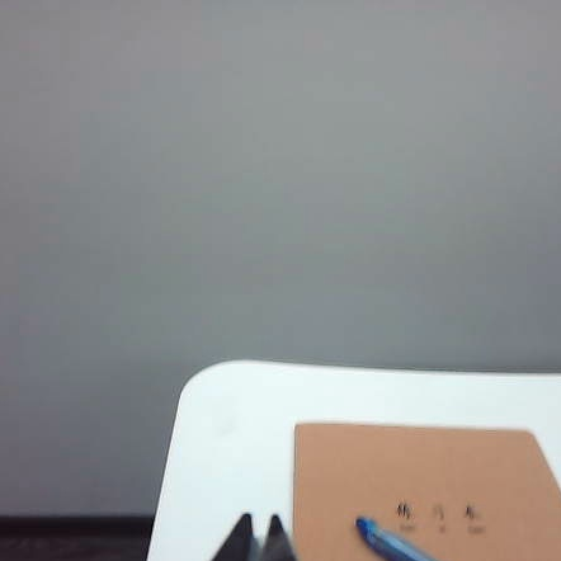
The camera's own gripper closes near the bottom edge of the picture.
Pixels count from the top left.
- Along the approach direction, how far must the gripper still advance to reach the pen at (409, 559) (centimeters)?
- Still 15.6 cm.
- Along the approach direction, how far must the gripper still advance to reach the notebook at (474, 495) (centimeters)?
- Still 21.1 cm.
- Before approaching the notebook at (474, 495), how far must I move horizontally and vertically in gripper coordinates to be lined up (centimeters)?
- It's 11.3 cm to the right and 21.6 cm down in the gripper's frame.
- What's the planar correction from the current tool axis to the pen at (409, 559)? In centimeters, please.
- To line the gripper up with the pen at (409, 559) in its own frame, it should move 6.2 cm to the right and 20.8 cm down.
